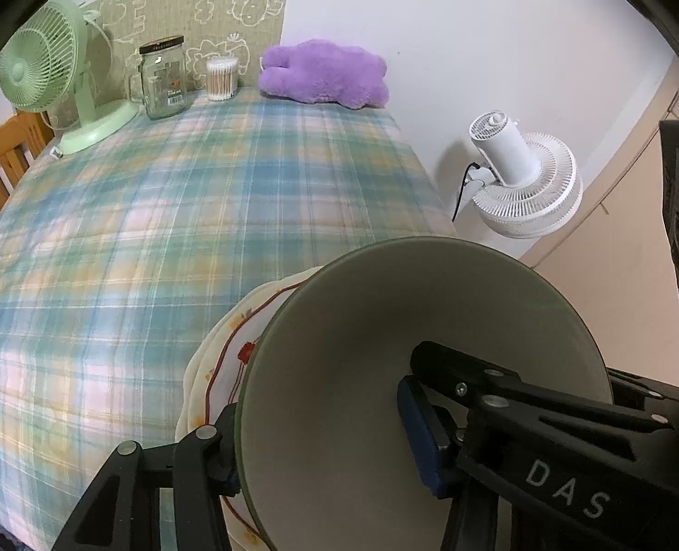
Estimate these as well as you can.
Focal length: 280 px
Note to self: check how much farther the spot at pixel 298,235 is from the camera than the spot at pixel 201,419. In mm, please.
Answer:
by 132 millimetres
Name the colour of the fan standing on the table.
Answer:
Light green
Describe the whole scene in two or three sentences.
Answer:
A table covered with a pastel plaid cloth has a green fan, a glass jar with a handle, a small container of cotton swabs and a purple plush toy along its far side. In the foreground, black gripper parts surround a large grey-green round object in front of a patterned plate. A white fan is mounted on the wall to the right.
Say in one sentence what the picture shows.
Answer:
The picture shows a close-up of a grey-green round object and a black gripper over a table with a plaid cloth, with two fans and a few small items further back.
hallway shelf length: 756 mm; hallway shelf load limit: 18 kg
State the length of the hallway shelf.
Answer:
756 mm
